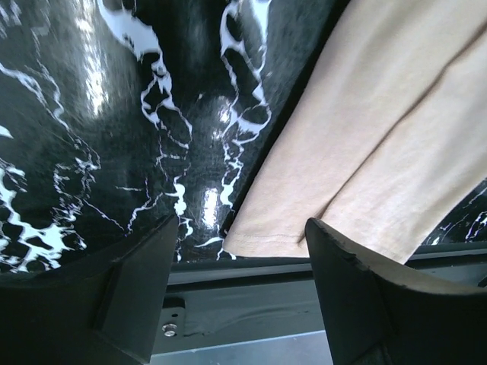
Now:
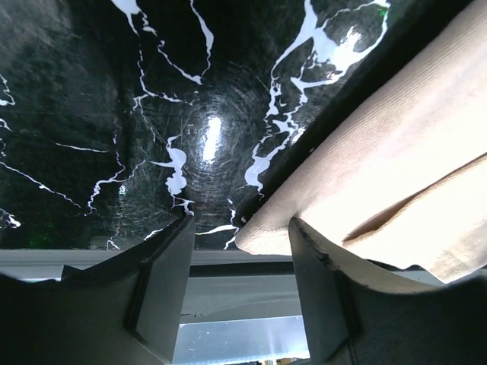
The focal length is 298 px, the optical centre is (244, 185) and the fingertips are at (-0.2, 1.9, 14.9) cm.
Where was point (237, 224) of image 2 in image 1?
[222, 236]
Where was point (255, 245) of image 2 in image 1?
[235, 247]
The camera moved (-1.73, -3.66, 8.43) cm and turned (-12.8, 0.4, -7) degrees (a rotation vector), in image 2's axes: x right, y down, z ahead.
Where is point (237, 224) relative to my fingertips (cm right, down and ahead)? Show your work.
Match in image 1: (222, 236)
Lens distortion: small
Without the rotation = (222, 236) rotated by (12.8, -0.4, 7) degrees = (218, 166)
Shift in y = 166 - 224 = -58 px
Pixels from centre = 166 - 185 = -19 px
Depth = (focal length · move down - pixels from centre · move ahead) / shift = (298 · (-3.66) - (-19) · 8.43) / (-58) = (-1090.68 - (-160.17)) / (-58) = -930.51 / (-58) = 16.0 cm
Right of the camera = (x - centre x) · depth / focal length = (237 - 244) · 16.0 / 298 = -0.4 cm
Down from the camera = (y - centre y) · depth / focal length = (224 - 185) · 16.0 / 298 = 2.1 cm
From the fingertips = (right, down, depth) - fingertips = (-0.4, 2.1, 16.0) - (-0.2, 1.9, 14.9) = (-0.2, 0.2, 1.1) cm
If I closed now, would that point be between the fingertips? maybe
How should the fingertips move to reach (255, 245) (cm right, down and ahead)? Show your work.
Match in image 1: (235, 247)
Lens distortion: small
Without the rotation = (235, 247) rotated by (12.8, -0.4, 7) degrees = (230, 178)
Shift in y = 178 - 245 = -67 px
Pixels from centre = 178 - 185 = -7 px
Depth = (focal length · move down - pixels from centre · move ahead) / shift = (298 · (-3.66) - (-7) · 8.43) / (-67) = (-1090.68 - (-59.01)) / (-67) = -1031.67 / (-67) = 15.4 cm
Right of the camera = (x - centre x) · depth / focal length = (255 - 244) · 15.4 / 298 = 0.6 cm
Down from the camera = (y - centre y) · depth / focal length = (245 - 185) · 15.4 / 298 = 3.1 cm
From the fingertips = (right, down, depth) - fingertips = (0.6, 3.1, 15.4) - (-0.2, 1.9, 14.9) = (0.8, 1.2, 0.5) cm
If I closed now, would that point be between the fingertips? maybe
